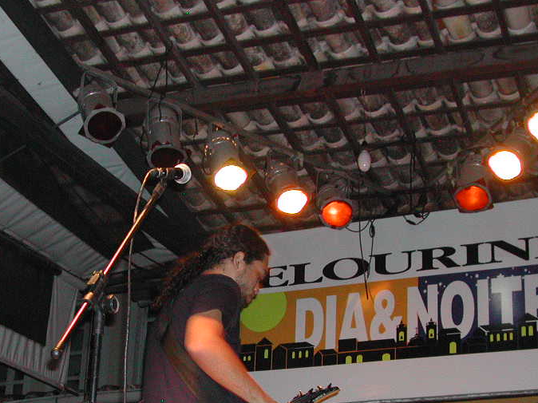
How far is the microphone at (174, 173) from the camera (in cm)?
247.1
